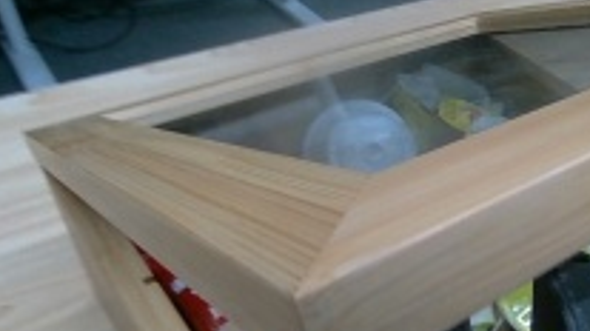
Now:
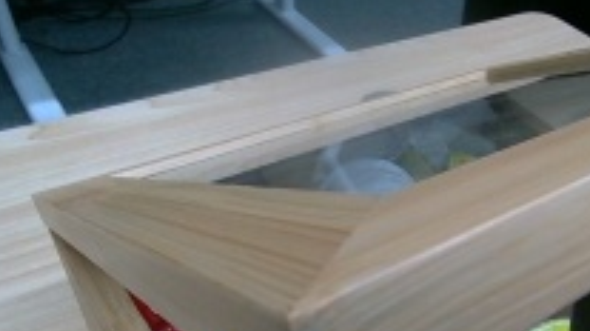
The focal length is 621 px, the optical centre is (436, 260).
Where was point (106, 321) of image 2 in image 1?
[97, 246]
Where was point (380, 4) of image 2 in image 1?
out of view
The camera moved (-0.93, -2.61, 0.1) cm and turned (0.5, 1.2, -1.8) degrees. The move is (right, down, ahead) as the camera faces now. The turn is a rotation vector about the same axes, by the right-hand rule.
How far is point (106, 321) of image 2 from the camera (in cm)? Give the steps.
Same point in image 1: (97, 246)
Lens distortion: small
Without the rotation = (97, 246) rotated by (-0.5, -1.2, 1.8) degrees = (81, 240)
Shift in y = 240 - 321 = -81 px
Pixels from centre = 240 - 260 = -20 px
Depth = (focal length · move down - pixels from centre · move ahead) / shift = (621 · (-2.61) - (-20) · 0.1) / (-81) = (-1620.81 - (-2)) / (-81) = -1618.81 / (-81) = 20.0 cm
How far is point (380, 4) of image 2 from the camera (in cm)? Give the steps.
Same point in image 1: out of view, so can't triangulate
Depth by eye ≈ 213.5 cm
